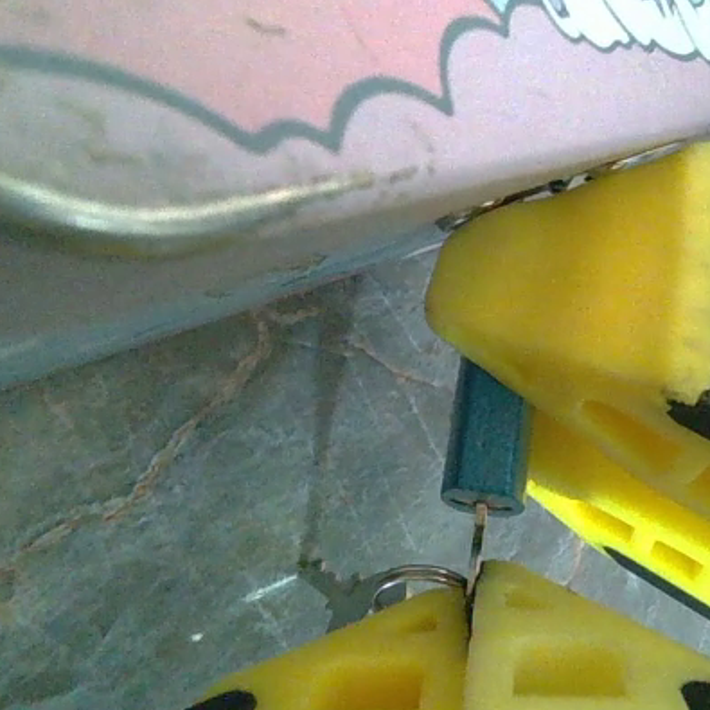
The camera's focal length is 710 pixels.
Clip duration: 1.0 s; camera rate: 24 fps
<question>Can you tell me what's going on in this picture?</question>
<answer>Yellow gripper fingers are close to a small dark blue padlock with a key in it, beside a pink printed object on a grey-green marbled surface.</answer>
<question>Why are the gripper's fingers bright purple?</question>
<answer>They're yellow, not purple.</answer>
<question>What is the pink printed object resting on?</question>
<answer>A grey-green marbled surface</answer>
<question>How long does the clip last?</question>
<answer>The clip lasts 1.0 s.</answer>
<question>Looking at the wrist feed, should the fingers be moved up or down to point at the small blue padlock seen at x=488, y=439?</question>
<answer>up</answer>
